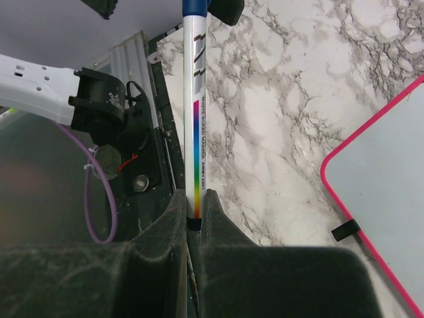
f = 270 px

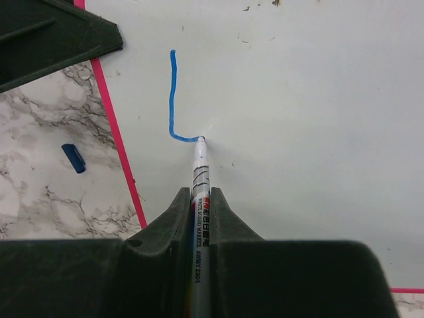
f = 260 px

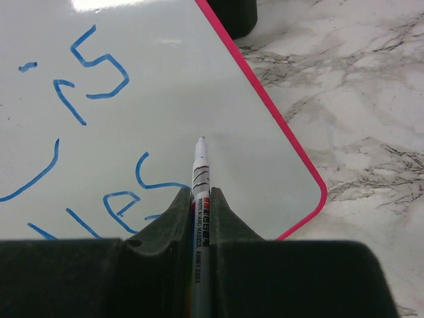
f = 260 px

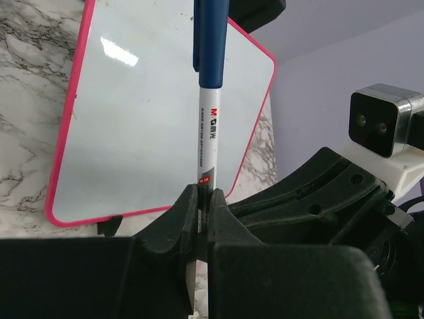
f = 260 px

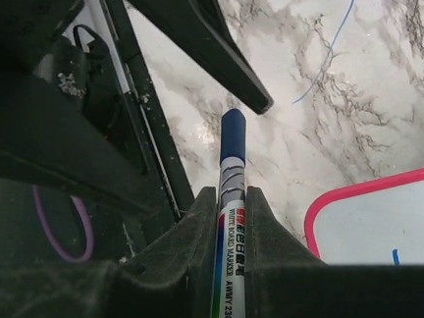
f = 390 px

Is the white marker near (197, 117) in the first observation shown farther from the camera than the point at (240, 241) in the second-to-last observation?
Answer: yes
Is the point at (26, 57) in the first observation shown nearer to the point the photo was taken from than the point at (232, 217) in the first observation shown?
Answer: no
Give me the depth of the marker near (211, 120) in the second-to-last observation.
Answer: ~122 mm
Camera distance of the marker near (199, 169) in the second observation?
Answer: ~152 mm
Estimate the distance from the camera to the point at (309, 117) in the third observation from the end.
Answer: ~287 mm
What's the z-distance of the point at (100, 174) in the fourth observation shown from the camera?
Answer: ~279 mm
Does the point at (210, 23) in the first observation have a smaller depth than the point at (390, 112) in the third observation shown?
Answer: no
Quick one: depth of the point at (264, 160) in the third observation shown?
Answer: ~219 mm
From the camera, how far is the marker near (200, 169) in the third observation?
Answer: ~149 mm
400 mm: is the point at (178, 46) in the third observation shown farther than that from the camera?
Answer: no
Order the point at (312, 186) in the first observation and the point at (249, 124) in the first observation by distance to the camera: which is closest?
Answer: the point at (312, 186) in the first observation
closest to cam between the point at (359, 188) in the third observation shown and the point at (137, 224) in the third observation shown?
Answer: the point at (137, 224) in the third observation shown
